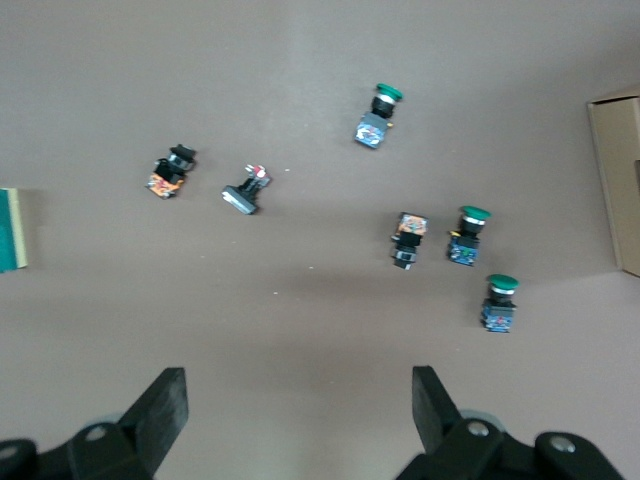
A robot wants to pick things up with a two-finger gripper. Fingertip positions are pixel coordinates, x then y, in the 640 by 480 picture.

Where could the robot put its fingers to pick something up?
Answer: [[477, 299], [517, 302]]

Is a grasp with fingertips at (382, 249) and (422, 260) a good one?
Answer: Yes

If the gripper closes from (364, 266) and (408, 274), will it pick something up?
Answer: No

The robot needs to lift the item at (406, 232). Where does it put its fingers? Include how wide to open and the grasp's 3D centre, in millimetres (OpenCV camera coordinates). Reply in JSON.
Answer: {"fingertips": [[385, 233], [423, 245]], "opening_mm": 57, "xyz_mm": [116, -3, 550]}

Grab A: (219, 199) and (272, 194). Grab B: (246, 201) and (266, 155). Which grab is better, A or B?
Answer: A

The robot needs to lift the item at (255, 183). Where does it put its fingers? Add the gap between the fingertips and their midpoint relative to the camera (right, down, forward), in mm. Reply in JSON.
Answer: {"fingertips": [[222, 200], [279, 179]], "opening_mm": 87, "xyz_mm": [-101, -73, 546]}

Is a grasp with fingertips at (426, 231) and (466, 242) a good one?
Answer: No

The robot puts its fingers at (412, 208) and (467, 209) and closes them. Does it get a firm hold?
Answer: No

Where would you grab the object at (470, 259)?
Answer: [[443, 228], [483, 239]]

